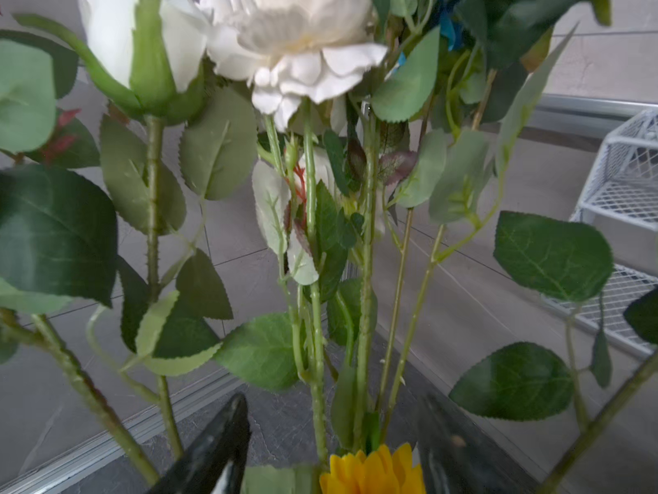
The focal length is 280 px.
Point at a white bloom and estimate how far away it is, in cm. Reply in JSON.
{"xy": [293, 47], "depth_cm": 10.1}
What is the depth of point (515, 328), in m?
0.38
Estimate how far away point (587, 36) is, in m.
0.26
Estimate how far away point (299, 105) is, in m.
0.12
